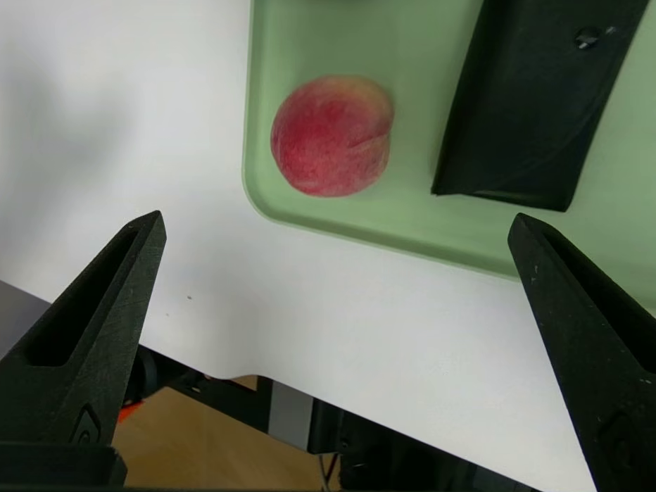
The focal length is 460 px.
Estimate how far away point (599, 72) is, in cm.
20.7
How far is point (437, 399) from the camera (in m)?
0.320
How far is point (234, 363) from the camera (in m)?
0.412
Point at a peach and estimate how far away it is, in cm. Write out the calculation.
Location: (334, 114)
Edge pixels: (323, 196), (338, 76)
Apparent size = sqrt((338 - 323)^2 + (196 - 76)^2) = 121 px
Physical size ≈ 6.6 cm
Depth = focal length * physical size / apparent size = 460 * 6.6 / 121 = 25.1 cm
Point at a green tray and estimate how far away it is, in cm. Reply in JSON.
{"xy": [653, 216], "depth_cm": 23.3}
